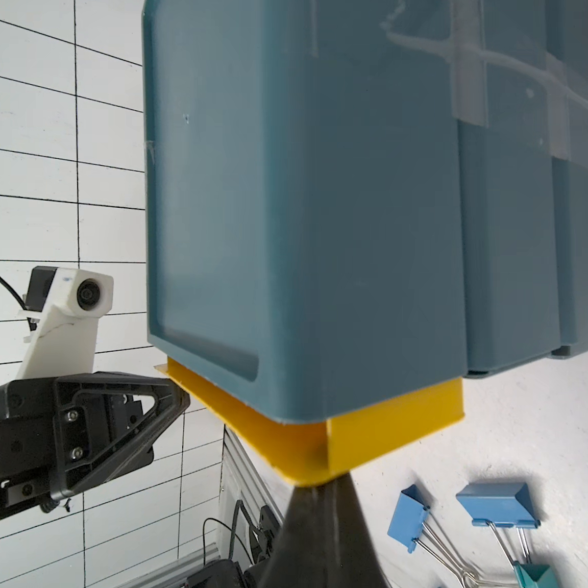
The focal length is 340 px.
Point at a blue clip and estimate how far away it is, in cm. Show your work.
Location: (498, 503)
Edges: (462, 505), (532, 505)
Span in the image = 532 - 462 = 70 px
True span ~ 5.0 cm
Distance = focal length * true span / span in the image = 340 * 5.0 / 70 = 24.3 cm
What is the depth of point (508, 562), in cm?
25.6
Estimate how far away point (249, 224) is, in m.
0.083
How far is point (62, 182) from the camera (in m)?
0.484
